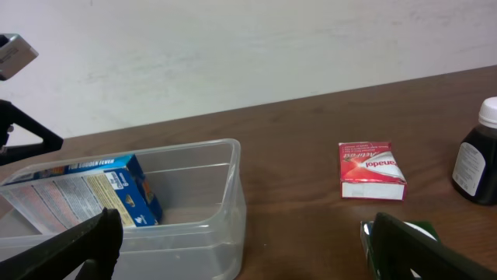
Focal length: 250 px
Of the red-and-white box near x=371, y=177 and the container near x=189, y=249, the one the claw is nearest to is the container.
